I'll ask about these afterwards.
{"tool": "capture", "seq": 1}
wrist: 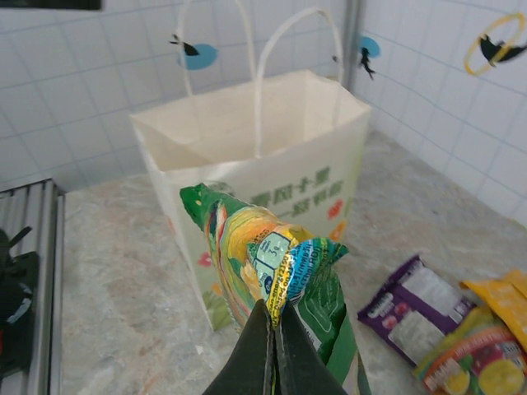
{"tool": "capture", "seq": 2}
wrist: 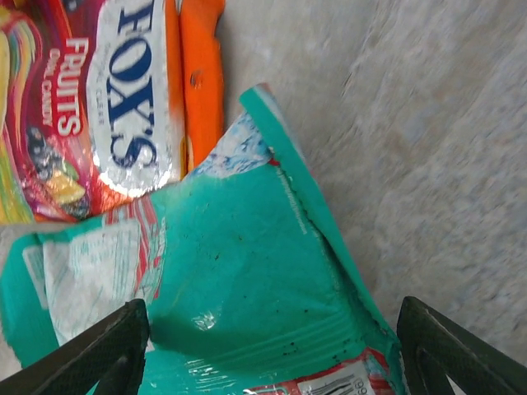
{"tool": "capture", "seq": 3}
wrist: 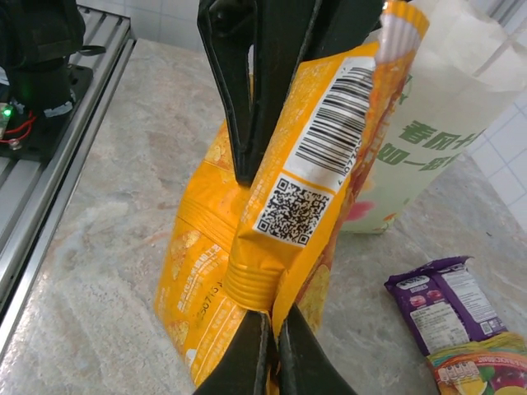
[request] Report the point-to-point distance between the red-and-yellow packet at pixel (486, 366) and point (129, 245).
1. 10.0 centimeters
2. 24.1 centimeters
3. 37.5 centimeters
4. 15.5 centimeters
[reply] 3. 37.5 centimeters
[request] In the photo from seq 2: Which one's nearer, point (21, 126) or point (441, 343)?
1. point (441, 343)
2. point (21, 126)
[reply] 1. point (441, 343)
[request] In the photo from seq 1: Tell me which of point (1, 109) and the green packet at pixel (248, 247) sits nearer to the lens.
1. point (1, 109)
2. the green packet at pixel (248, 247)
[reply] 2. the green packet at pixel (248, 247)
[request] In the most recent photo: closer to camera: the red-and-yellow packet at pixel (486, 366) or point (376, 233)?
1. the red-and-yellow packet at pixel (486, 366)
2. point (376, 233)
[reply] 1. the red-and-yellow packet at pixel (486, 366)
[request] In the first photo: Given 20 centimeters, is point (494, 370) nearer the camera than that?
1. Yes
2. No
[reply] 2. No
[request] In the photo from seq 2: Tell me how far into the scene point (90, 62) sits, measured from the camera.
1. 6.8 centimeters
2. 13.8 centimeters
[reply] 2. 13.8 centimeters
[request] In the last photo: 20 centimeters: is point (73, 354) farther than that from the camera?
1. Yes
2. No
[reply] 1. Yes
